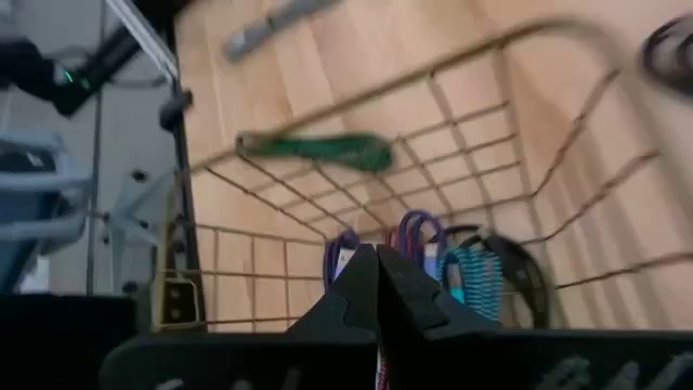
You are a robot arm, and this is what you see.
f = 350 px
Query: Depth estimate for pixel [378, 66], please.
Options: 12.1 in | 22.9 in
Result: 12.1 in
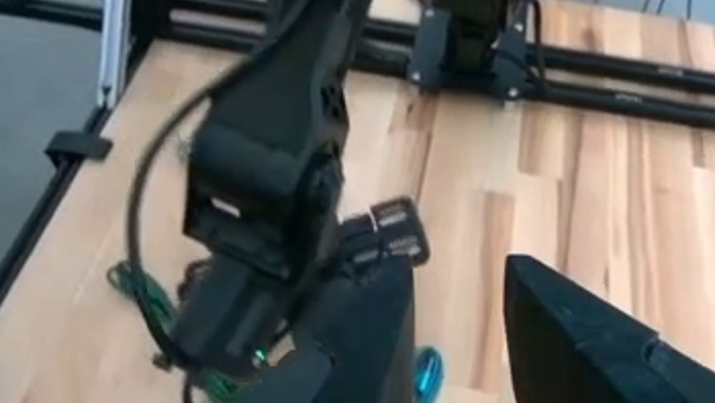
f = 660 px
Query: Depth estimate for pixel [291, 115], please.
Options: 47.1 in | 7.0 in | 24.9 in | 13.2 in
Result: 13.2 in
